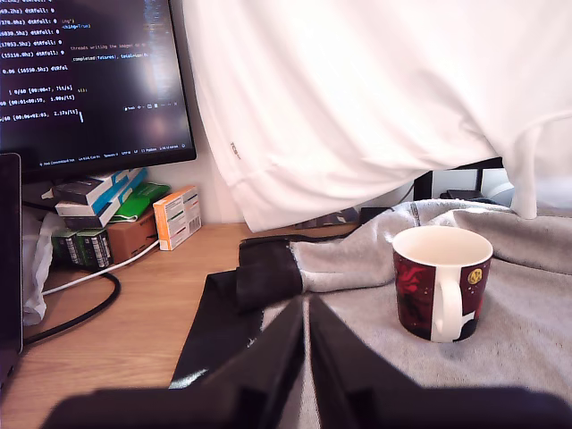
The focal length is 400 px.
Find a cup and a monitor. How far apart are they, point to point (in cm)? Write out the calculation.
Cup: pixel (438, 306), depth ≈ 33.2 cm
Monitor: pixel (94, 96), depth ≈ 53.8 cm
Offset in the image plane ≈ 44.4 cm
Depth offset = 53.8 − 33.2 = 20.6 cm
Distance = √(offset in the image plane² + depth offset²) = √(44.4² + 20.6²) = 48.9 cm
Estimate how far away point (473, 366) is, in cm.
32.1
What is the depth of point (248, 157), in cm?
53.8
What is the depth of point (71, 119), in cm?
53.5
